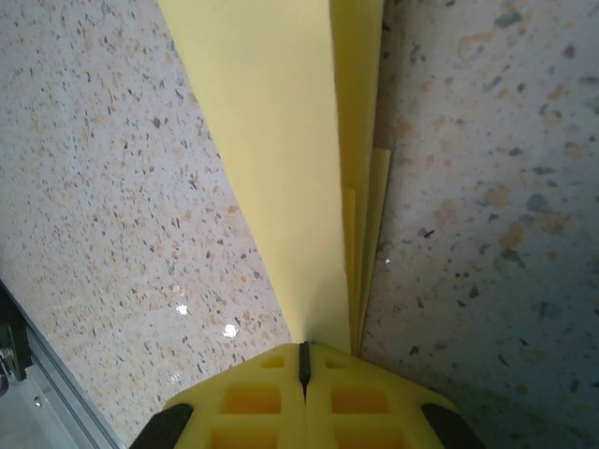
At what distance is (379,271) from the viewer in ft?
0.253

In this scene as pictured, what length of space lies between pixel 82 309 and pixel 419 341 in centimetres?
19.2

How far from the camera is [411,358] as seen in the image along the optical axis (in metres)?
0.077

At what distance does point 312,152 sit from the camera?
0.070 meters

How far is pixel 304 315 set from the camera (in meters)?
0.087

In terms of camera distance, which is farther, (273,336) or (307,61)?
(273,336)

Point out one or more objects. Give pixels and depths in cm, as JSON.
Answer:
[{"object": "paper", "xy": [282, 168], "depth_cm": 7.7}]

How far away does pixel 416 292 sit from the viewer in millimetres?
73

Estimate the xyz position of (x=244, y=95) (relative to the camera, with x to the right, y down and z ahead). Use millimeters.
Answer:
(-12, -28, 76)

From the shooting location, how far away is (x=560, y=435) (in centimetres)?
6.2

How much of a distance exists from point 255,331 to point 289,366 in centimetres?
3.3

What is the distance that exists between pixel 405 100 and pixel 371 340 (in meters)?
0.051

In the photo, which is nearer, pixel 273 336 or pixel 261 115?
pixel 261 115

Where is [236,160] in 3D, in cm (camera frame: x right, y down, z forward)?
(-1.5, -1.6, 8.5)

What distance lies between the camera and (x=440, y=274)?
6.9cm

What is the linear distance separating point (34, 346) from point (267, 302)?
0.961 ft

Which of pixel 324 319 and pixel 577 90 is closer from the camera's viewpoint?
pixel 577 90

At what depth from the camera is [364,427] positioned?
0.187 ft
